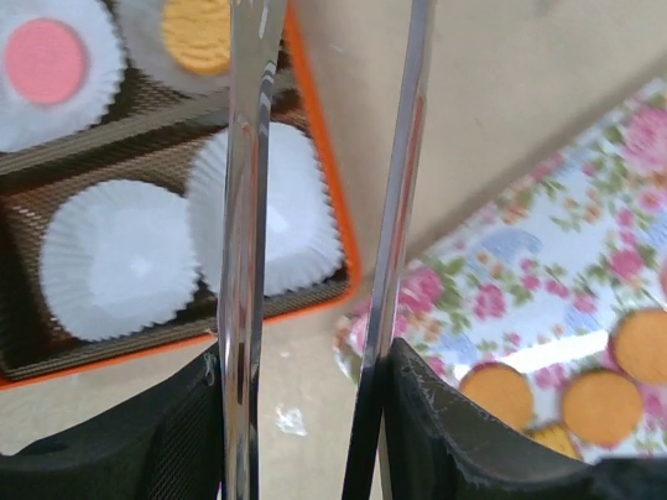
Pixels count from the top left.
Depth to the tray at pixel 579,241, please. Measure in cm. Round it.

About 29 centimetres from the camera.

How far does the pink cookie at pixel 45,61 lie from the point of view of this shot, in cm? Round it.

It's 29 centimetres away.

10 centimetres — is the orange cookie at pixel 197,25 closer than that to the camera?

no

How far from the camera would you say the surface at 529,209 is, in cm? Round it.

Roughly 29 centimetres from the viewpoint.

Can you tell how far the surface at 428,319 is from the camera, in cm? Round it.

Maybe 30 centimetres.

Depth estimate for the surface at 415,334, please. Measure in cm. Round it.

The surface at 415,334 sits about 30 centimetres away.

